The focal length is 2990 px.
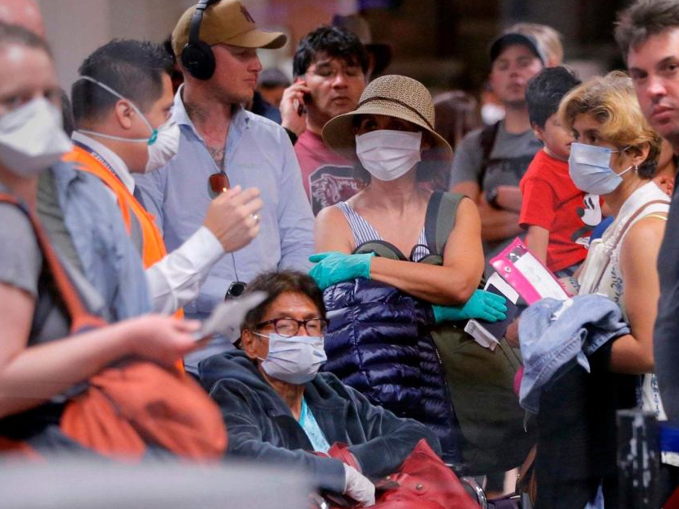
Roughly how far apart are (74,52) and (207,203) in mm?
563

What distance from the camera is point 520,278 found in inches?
259

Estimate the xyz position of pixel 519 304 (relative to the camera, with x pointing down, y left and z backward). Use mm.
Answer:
(110, -400, -6648)

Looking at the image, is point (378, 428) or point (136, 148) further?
point (378, 428)

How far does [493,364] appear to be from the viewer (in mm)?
6756

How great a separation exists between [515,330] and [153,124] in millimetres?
1730

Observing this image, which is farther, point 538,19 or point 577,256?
point 538,19

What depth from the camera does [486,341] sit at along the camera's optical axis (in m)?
6.73

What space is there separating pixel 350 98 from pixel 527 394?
110cm

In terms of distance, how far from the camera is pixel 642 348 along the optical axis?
20.4ft

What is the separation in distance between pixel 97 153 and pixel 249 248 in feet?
3.77

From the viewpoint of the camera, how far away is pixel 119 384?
13.6 feet

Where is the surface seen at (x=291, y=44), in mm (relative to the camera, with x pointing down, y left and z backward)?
(-557, 128, -7937)

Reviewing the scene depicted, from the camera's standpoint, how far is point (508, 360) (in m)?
6.77

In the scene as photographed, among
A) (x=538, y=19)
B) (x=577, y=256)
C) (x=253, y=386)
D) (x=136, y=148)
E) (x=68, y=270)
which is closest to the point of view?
(x=68, y=270)

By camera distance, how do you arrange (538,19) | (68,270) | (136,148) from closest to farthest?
1. (68,270)
2. (136,148)
3. (538,19)

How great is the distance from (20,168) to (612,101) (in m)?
2.73

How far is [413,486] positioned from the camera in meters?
6.26

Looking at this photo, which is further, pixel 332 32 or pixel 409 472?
pixel 332 32

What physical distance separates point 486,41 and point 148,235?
7.07m

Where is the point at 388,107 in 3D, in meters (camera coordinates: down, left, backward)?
(-0.34, -0.11, -6.90)

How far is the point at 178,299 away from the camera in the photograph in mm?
4764

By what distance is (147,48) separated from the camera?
555 centimetres
